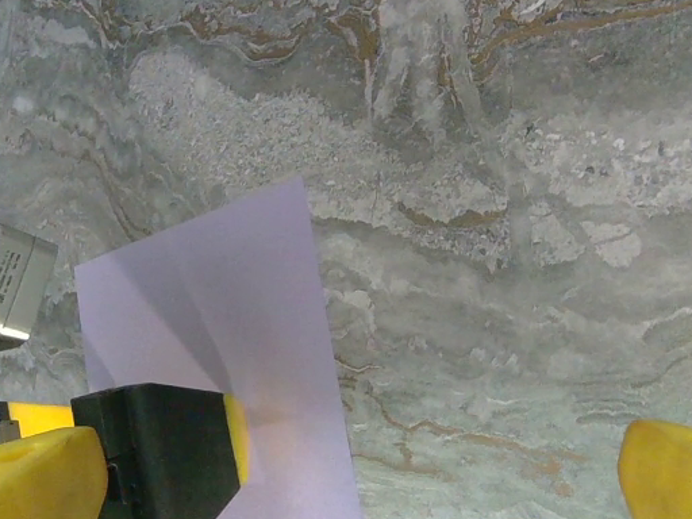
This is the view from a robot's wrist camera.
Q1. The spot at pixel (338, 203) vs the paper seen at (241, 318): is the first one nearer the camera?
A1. yes

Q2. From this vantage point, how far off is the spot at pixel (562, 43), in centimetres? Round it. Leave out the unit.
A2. 15

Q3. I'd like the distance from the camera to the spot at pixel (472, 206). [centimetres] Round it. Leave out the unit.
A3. 17

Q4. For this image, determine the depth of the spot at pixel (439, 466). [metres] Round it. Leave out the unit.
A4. 0.18

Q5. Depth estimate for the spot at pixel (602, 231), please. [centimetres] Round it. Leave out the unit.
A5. 15

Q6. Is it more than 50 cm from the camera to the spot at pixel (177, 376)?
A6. no

